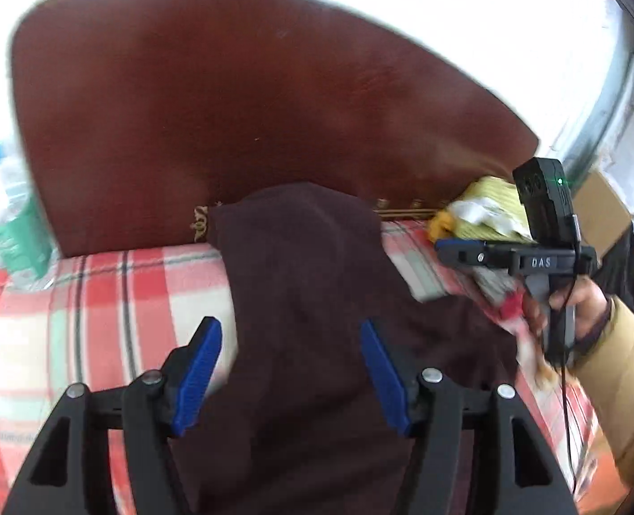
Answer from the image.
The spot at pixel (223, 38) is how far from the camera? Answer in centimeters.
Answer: About 13.8 centimeters
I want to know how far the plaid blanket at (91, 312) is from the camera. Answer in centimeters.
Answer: About 18.3 centimeters
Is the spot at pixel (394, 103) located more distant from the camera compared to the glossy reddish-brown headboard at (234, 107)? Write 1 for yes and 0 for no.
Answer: 1
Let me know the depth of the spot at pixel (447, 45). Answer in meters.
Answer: About 0.196 meters
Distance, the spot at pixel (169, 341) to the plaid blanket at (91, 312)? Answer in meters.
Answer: About 0.084 meters
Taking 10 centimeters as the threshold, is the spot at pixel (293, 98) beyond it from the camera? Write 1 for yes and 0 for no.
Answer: 1
